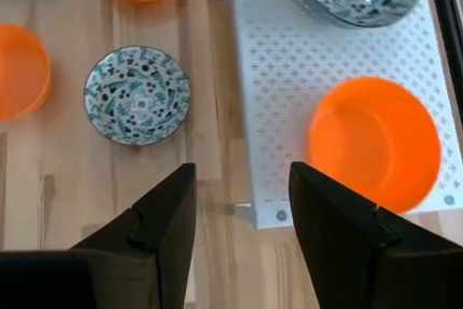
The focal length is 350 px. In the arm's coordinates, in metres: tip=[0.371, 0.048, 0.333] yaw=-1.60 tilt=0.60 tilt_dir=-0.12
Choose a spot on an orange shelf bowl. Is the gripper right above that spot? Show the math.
Orange shelf bowl: at (373, 142)
Going straight down, the gripper lands at: (204, 196)
Offset right in the picture ~ 0.156 m
Offset up in the picture ~ 0.049 m
Picture right, in the arm's axes = (cos(yaw), sin(yaw)) = (cos(-1.60), sin(-1.60)) = (-0.029, -1.000)
Picture up, in the arm's axes = (-sin(yaw), cos(yaw)) = (1.000, -0.029)
Move = offset right * picture right + offset up * picture up = 0.156 * (-0.029, -1.000) + 0.049 * (1.000, -0.029) = (0.044, -0.157) m
New position = tip + move = (0.371, 0.048) + (0.044, -0.157) = (0.415, -0.109) m
Length of the move = sqrt(0.044**2 + (-0.157)**2) = 0.163 m
Lined up (within 0.02 m)? 0.163 >= 0.02, so no
